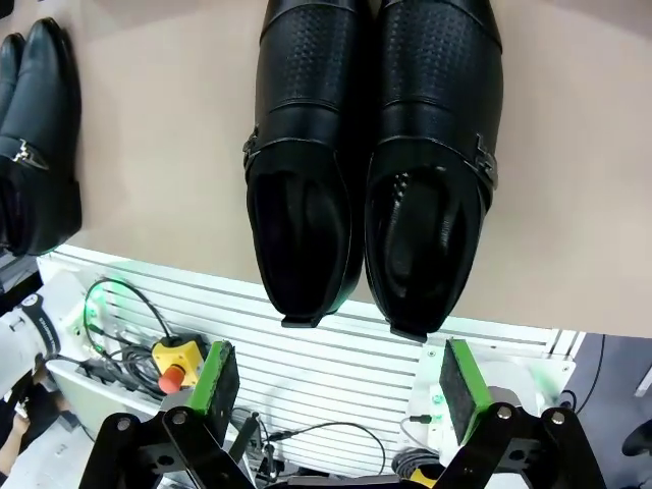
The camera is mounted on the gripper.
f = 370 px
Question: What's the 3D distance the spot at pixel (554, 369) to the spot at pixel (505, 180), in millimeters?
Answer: 353 mm

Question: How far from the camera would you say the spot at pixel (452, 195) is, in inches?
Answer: 7 in

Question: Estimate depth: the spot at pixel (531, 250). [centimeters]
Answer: 27 cm

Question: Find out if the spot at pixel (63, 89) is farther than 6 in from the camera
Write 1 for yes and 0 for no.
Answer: 1

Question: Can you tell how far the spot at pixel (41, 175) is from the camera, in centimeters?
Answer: 30 cm

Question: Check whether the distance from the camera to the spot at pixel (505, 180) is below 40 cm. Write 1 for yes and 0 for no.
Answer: 1

